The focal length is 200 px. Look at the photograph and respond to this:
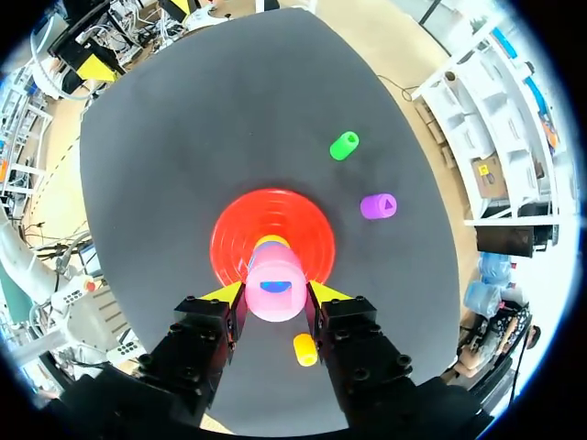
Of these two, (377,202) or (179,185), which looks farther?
(179,185)

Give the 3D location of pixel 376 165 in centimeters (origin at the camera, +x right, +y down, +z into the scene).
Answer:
(15.2, -7.9, 28.0)

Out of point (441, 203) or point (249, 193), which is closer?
point (249, 193)

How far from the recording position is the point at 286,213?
0.816 feet

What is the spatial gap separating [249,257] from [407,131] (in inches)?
13.81

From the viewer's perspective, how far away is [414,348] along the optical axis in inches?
10.72

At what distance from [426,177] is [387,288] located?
213 millimetres

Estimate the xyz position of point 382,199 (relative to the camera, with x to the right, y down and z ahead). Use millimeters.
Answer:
(130, -19, 228)

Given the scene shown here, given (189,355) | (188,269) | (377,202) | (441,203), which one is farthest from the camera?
(441,203)

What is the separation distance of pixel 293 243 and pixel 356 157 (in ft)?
0.54

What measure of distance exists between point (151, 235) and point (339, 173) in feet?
1.01

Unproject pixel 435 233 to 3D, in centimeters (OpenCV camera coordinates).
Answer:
(28.8, 3.6, 28.1)

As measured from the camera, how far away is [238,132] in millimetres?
271

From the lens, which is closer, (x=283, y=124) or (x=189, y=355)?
(x=189, y=355)

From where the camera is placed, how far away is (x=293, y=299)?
87 millimetres

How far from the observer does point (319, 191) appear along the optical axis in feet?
0.90

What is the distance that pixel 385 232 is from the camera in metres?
0.28

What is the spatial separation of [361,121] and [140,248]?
428 millimetres

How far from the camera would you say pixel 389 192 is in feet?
0.92

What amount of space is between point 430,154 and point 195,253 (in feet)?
4.99

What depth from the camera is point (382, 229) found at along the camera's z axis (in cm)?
27.7

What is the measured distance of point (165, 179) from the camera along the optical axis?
10.32 inches

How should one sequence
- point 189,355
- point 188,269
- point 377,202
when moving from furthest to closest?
1. point 188,269
2. point 377,202
3. point 189,355
